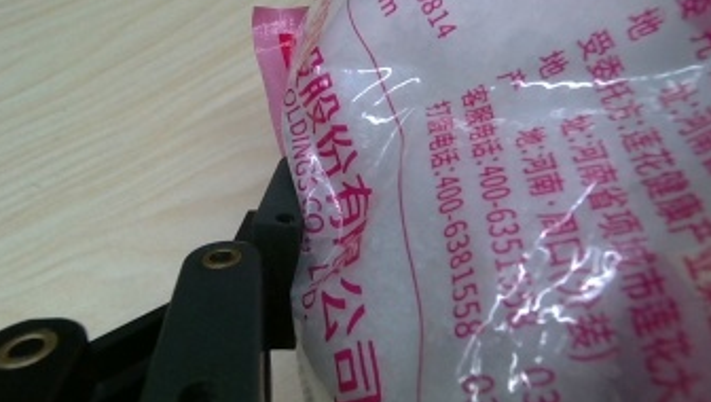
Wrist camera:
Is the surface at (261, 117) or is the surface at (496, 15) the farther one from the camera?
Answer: the surface at (261, 117)
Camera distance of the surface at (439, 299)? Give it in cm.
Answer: 6.3 centimeters
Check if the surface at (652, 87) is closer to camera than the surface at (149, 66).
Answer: yes
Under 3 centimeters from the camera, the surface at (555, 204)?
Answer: no
